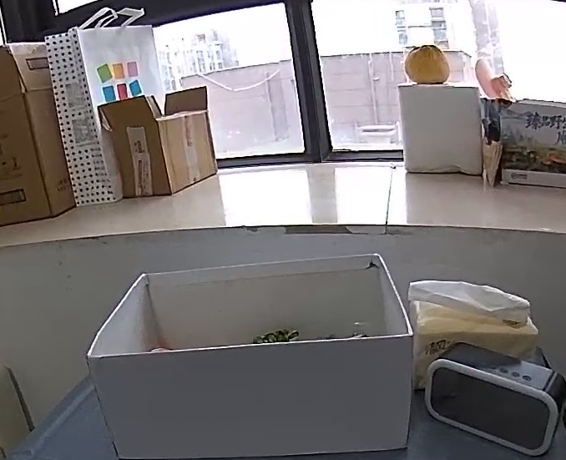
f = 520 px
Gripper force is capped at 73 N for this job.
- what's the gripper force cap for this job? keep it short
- 73 N
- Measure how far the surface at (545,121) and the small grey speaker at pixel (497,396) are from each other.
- 63.7 centimeters
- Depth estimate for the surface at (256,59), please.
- 123.3 centimeters
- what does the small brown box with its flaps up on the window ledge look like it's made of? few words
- Brown cardboard
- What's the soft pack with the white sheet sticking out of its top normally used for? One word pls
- Wiping
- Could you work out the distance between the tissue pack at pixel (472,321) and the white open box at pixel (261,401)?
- 23.7 centimeters
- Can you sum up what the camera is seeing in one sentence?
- A white open box sits on a blue-grey surface beside a tissue pack and a small speaker-like device, with boxes, a bag and a round yellow fruit on a window ledge behind.
